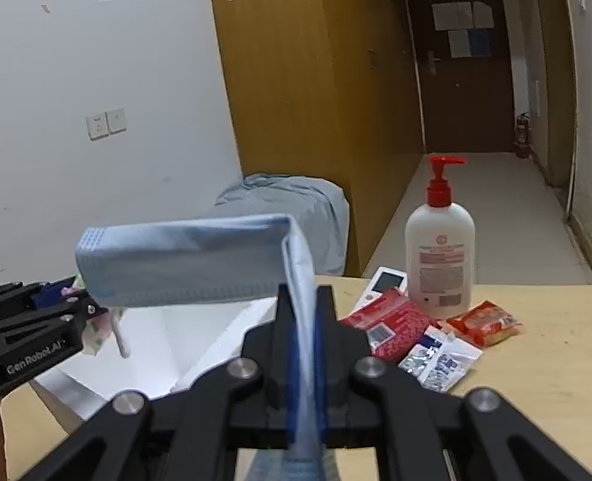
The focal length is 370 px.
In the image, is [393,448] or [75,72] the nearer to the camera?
[393,448]

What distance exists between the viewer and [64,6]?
90.7 cm

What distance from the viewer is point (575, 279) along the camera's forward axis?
58.07 inches

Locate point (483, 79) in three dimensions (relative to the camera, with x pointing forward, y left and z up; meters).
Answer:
(3.267, -1.978, 1.644)

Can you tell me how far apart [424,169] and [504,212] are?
48.57 inches

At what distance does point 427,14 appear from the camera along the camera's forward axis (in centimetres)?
320.0

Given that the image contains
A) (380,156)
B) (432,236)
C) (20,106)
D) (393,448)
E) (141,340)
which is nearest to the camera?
(393,448)

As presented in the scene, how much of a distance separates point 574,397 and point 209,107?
69.45 inches

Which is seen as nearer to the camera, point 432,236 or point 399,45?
point 432,236

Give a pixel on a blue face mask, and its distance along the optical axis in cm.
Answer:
[188, 268], 12.5 cm

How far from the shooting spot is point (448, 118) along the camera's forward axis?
3.623m

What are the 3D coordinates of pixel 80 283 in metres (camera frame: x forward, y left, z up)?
(0.222, 0.147, -0.033)

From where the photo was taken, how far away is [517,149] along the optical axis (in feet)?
10.687

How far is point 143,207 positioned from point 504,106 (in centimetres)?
362.4

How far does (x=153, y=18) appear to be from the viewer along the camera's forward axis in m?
1.275

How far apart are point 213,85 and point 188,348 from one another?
1.605 m

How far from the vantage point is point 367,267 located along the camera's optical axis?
6.670 ft

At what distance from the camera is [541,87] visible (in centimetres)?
243.0
